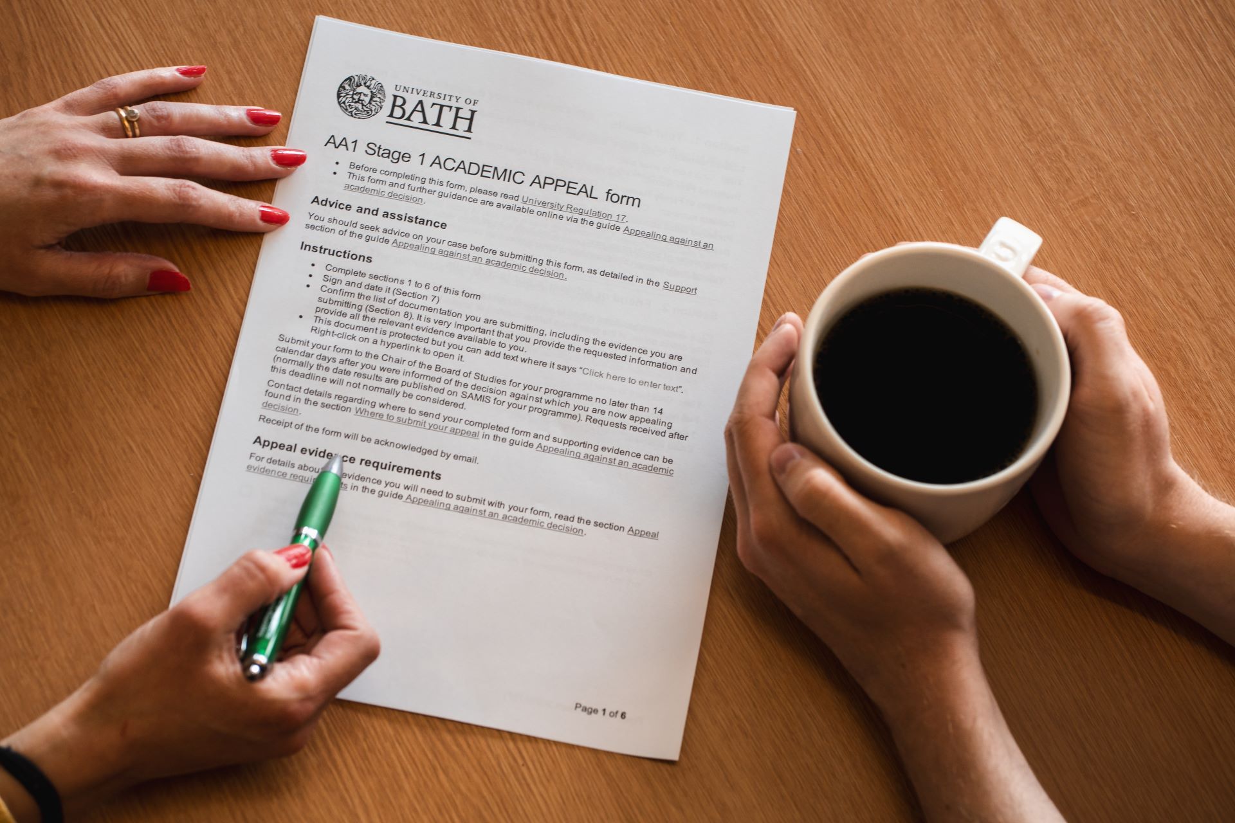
[INFO] the white paper form at pixel (507, 375) minus the white ceramic mug at pixel (982, 289) depth (centimeters): 6.6
[INFO] 3D dist the white paper form at pixel (507, 375) to the green ballpoint pen at pixel (284, 604) (centimeters): 12.7
[INFO] the black coffee z distance from camera (centimeters): 39.5
[INFO] farther target (the point at (1178, 393), the point at (979, 393)): point at (1178, 393)
[INFO] est. distance the black coffee at pixel (926, 385) to the white ceramic mug at pixel (982, 289) (centimeters): 4.0
[INFO] Euclidean distance the point at (714, 217) to the point at (1216, 611) (centimeters): 26.1
